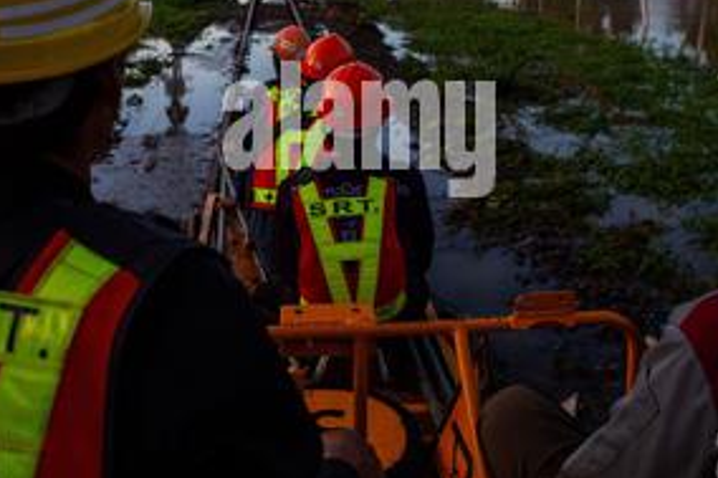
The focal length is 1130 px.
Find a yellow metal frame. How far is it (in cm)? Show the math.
Location: (456, 332)
Edges: (281, 347), (640, 342)
Apparent span = √((640 − 281)² + (347 − 342)²) = 359 px
Real span ≈ 63.6 cm
Depth = focal length × real span / apparent span = 1130 × 63.6 / 359 = 200.2 cm
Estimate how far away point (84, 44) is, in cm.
131.5
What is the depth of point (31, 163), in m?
1.28
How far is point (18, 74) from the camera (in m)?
1.28
